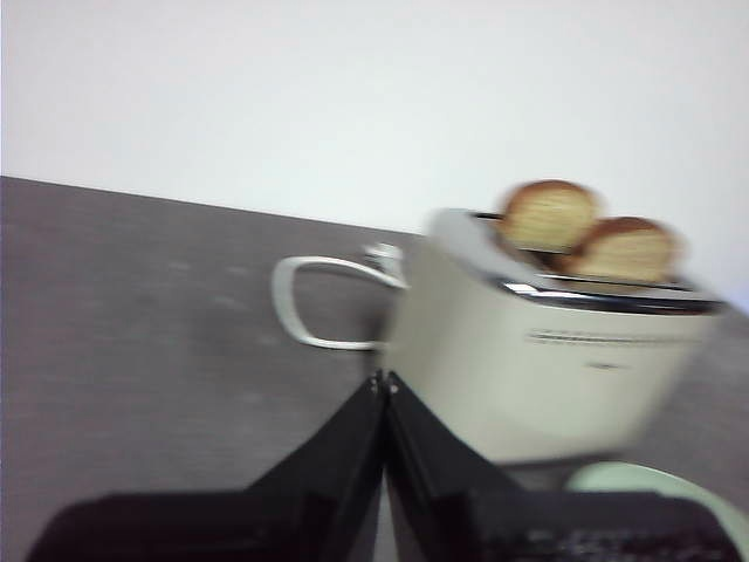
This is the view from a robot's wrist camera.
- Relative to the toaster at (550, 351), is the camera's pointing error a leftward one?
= yes
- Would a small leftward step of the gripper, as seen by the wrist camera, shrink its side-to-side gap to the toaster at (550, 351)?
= no
